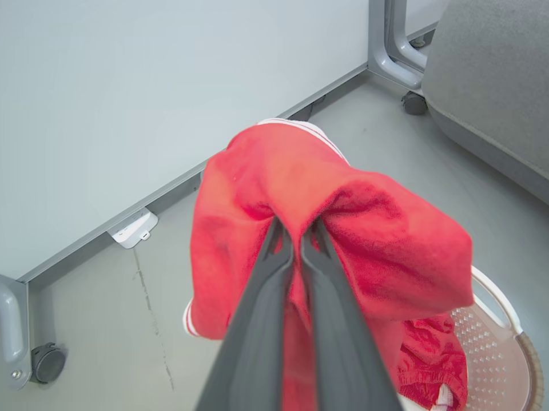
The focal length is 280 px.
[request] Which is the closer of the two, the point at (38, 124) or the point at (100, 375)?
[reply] The point at (38, 124) is nearer the lens.
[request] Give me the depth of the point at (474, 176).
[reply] It's about 53.2 cm away.
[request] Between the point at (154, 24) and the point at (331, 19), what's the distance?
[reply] My estimate is 34.3 cm.
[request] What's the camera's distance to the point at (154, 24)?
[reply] It's 41.5 cm away.
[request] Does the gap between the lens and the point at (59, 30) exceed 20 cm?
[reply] yep
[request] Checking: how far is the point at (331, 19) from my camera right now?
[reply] 55.0 cm.
